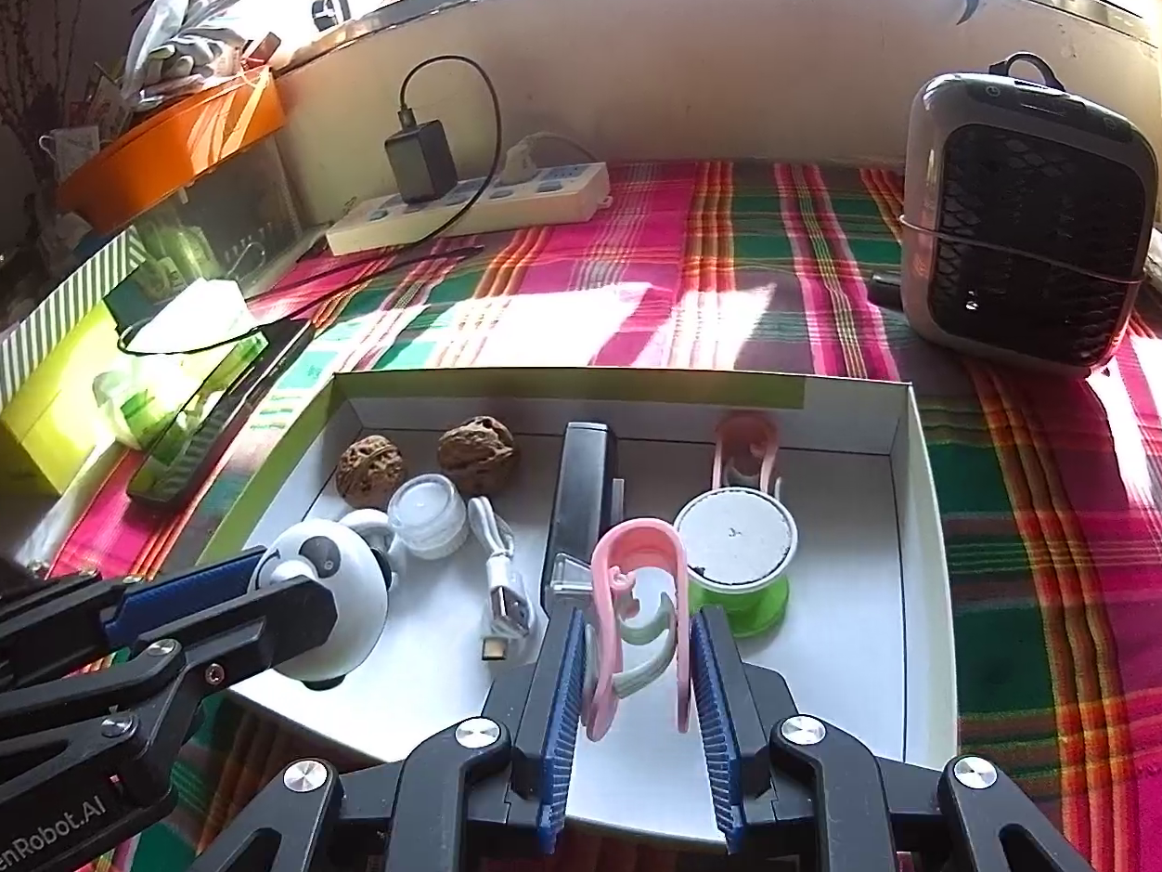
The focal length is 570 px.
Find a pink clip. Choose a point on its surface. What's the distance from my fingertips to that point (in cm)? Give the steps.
Where the fingertips would meet: pixel (635, 636), depth ≈ 12.9 cm
Pink clip: pixel (746, 445), depth ≈ 19.2 cm
Ahead = object depth − fingertip depth = 19.2 − 12.9 = 6.3 cm
Right of the fingertips ≈ 3.8 cm
Down from the fingertips ≈ -4.8 cm
Distance = √(ahead² + right² + down²) = √(6.3² + 3.8² + (-4.8)²) = 8.8 cm
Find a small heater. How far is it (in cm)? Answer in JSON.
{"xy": [1030, 188], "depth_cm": 16.4}
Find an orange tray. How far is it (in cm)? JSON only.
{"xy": [210, 126], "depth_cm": 33.6}
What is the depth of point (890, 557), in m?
0.17
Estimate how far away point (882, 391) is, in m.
0.18
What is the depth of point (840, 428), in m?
0.20
